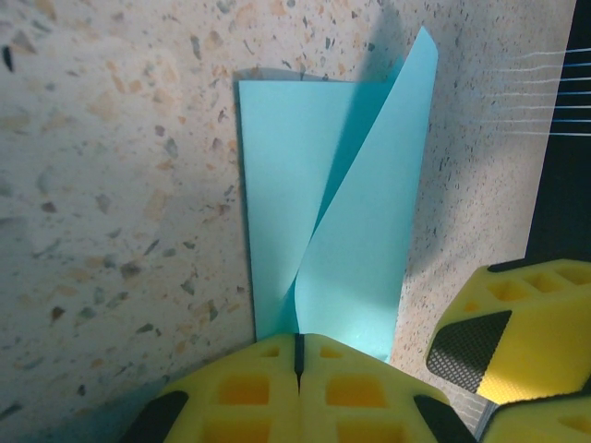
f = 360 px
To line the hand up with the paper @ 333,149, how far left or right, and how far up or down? Right: 8 millimetres and up: 47 millimetres.
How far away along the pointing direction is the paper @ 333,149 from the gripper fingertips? 25 millimetres.
